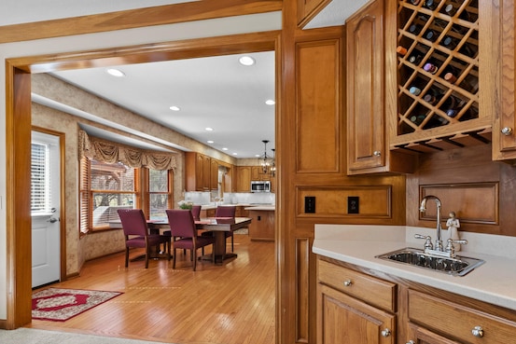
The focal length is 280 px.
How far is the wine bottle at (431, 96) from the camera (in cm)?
144.8
